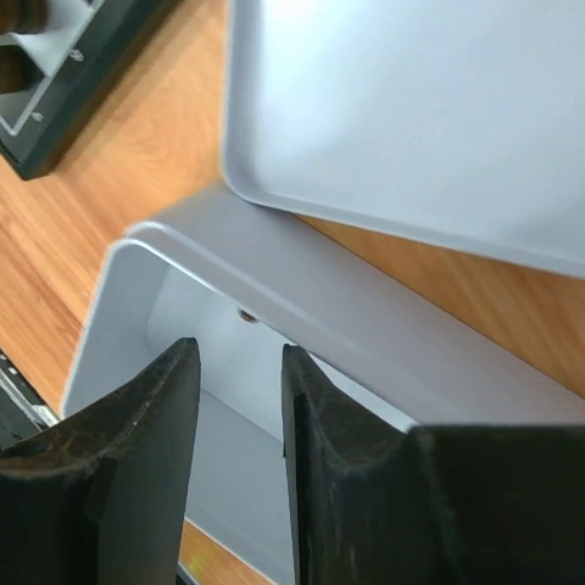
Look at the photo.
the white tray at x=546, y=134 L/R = right
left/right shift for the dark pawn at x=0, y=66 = 9 centimeters left
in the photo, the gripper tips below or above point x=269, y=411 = above
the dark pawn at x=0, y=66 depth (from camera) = 19 centimeters
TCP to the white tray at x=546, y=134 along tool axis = 5 centimeters
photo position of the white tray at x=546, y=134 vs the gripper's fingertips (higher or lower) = higher
